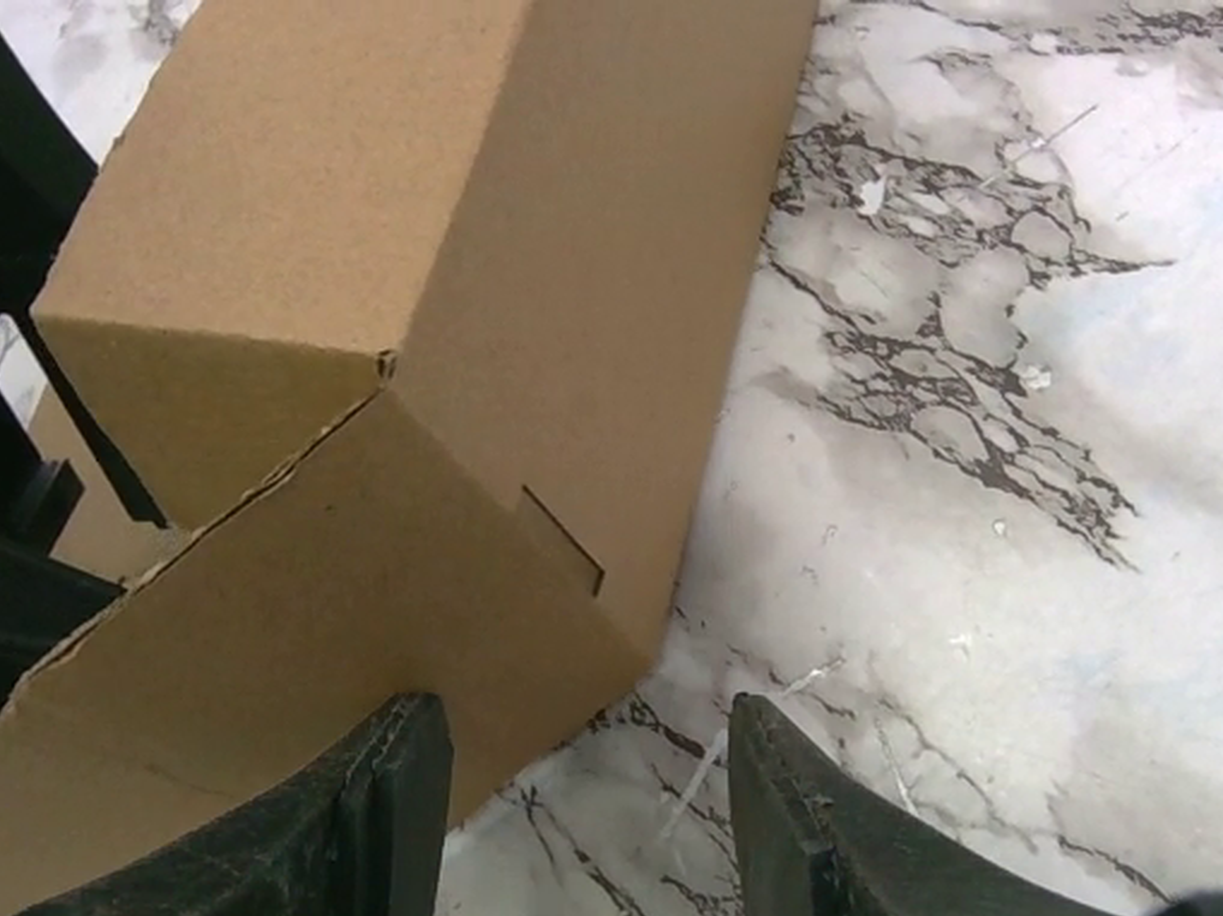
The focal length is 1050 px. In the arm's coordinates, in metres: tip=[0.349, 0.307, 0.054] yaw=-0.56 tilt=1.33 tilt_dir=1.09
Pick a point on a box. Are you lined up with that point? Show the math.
Box: pixel (392, 301)
Going straight down, the gripper lands at: (666, 781)
Gap right in the picture ≈ 0.000 m
Gap up in the picture ≈ 0.028 m
Picture right, in the arm's axes = (cos(yaw), sin(yaw)) = (cos(-0.56), sin(-0.56)) = (0.847, -0.531)
Picture up, in the arm's axes = (-sin(yaw), cos(yaw)) = (0.531, 0.847)
Move = gap right × picture right + gap up × picture up = 0.000 × (0.847, -0.531) + 0.028 × (0.531, 0.847) = (0.015, 0.024) m
New position = tip + move = (0.349, 0.307) + (0.015, 0.024) = (0.364, 0.331) m
Distance to move = √(0.015² + 0.024²) = 0.028 m
Lined up (within 0.02 m)? 0.028 ≥ 0.02, so no
